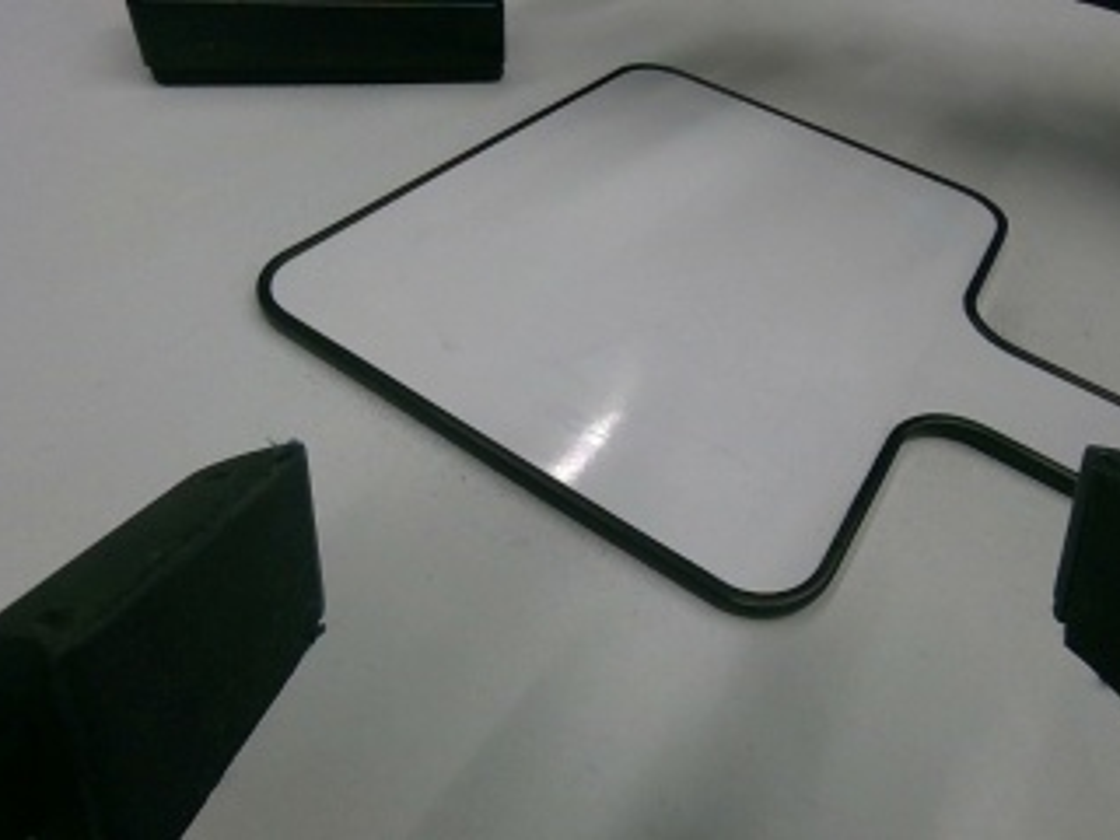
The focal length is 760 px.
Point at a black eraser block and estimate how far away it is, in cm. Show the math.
Position in the image: (215, 43)
Edge pixels: (141, 42), (502, 42)
Size in pixels = 502 - 141 = 361 px
Physical size ≈ 12.2 cm
Depth = focal length · physical size / size in pixels = 760 · 12.2 / 361 = 25.7 cm
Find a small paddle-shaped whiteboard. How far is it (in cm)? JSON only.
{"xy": [652, 299], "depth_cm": 21.3}
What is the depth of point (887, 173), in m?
0.279
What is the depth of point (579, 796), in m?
0.127
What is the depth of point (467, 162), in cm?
24.8
